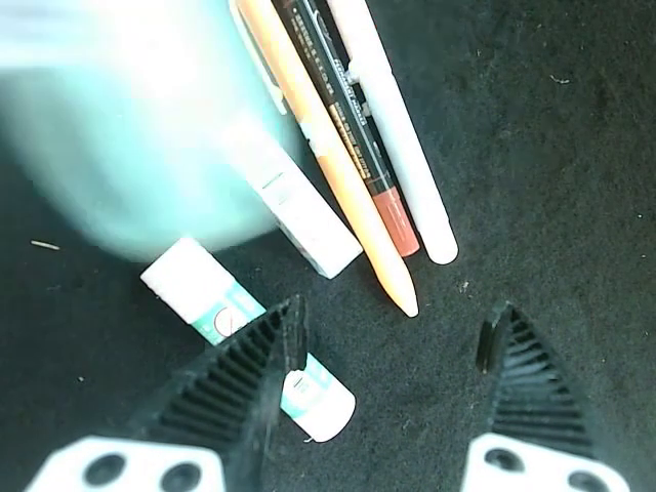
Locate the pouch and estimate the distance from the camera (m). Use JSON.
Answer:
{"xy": [124, 123], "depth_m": 0.160}

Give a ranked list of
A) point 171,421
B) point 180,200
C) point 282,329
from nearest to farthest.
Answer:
1. point 171,421
2. point 282,329
3. point 180,200

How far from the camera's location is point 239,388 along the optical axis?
0.323ft

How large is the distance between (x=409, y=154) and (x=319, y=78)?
44 millimetres

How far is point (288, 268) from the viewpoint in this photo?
0.177 metres

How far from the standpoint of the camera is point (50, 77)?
154mm

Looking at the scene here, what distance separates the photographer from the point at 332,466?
0.594ft

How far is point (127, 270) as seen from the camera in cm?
16.0

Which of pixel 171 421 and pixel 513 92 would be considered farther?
pixel 513 92

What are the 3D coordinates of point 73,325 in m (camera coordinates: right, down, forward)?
(-0.084, 0.028, 0.155)

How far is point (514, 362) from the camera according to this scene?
0.099 meters

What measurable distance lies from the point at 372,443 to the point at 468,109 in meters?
0.144

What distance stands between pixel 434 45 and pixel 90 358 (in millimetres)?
177

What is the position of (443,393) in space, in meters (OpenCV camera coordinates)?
(0.050, 0.064, 0.196)

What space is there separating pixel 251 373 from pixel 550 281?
161 mm

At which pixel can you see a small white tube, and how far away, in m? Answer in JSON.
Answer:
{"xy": [321, 403], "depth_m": 0.165}

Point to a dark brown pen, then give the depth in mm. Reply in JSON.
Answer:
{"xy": [354, 123], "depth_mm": 174}

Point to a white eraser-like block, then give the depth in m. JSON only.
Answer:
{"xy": [298, 210], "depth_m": 0.163}

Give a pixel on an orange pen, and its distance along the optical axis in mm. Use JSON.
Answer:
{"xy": [343, 185], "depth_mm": 171}

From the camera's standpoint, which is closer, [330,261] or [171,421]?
[171,421]

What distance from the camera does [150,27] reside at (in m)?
0.163

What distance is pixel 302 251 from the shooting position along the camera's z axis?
171mm

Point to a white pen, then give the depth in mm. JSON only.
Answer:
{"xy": [400, 134], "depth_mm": 177}
